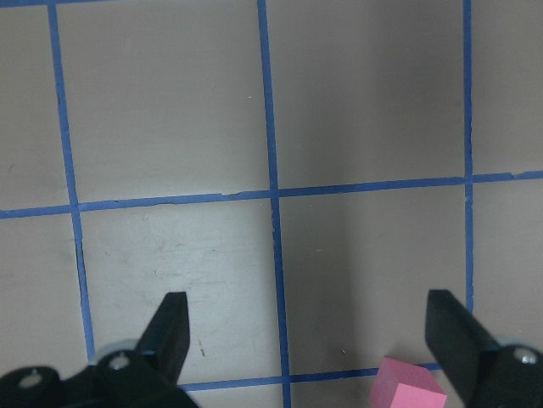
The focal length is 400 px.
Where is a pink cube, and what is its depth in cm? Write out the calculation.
Pixel: (404, 386)
Edge pixels: (374, 382), (436, 382)
Apparent span = 436 − 374 = 62 px
Real span ≈ 7.4 cm
Depth = focal length × real span / apparent span = 400 × 7.4 / 62 = 47.7 cm
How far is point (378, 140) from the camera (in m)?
0.476
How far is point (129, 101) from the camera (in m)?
0.458
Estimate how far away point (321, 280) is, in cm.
49.1
